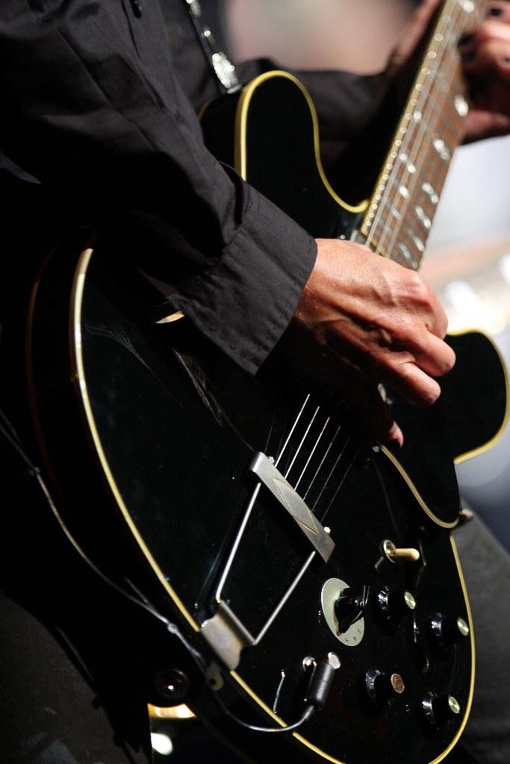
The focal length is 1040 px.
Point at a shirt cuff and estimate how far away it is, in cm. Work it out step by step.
Position in the image: (250, 283)
Opposite edges: (221, 348), (284, 213)
Span in pixels = sqrt((284 - 221)^2 + (348 - 213)^2) = 149 px
True span: about 11.5 cm
Depth = focal length * true span / span in pixels = 1040 * 11.5 / 149 = 80.3 cm
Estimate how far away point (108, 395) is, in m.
0.715
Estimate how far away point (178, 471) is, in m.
0.738
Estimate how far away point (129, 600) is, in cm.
69.8
